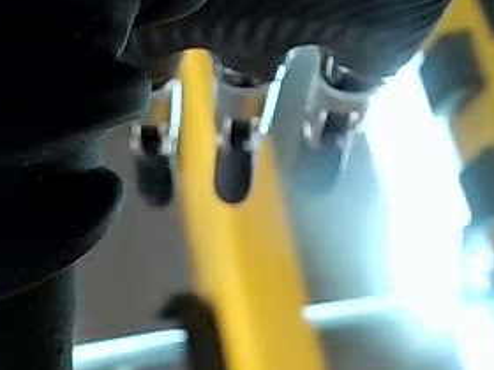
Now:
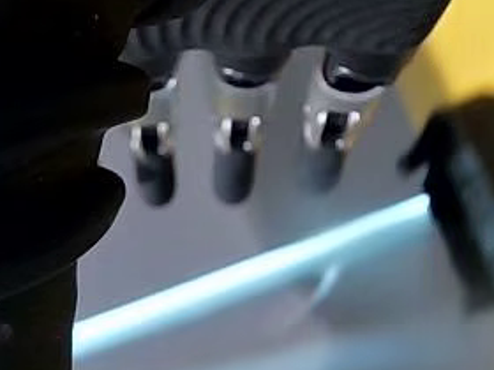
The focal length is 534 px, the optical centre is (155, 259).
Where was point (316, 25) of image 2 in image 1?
on the gripper
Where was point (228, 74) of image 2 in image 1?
on the gripper
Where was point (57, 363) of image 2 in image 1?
on the gripper
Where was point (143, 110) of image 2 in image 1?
on the gripper
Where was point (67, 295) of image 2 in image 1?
on the gripper
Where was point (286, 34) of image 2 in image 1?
on the gripper
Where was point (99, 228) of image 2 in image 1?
on the gripper
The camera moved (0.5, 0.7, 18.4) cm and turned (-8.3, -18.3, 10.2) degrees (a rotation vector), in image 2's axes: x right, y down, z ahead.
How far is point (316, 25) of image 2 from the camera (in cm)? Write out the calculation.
Same point in image 1: it moves with the camera, so can't triangulate
Depth ≈ 10.3 cm
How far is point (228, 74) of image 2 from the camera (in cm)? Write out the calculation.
Same point in image 1: it moves with the camera, so can't triangulate
Depth ≈ 15.7 cm
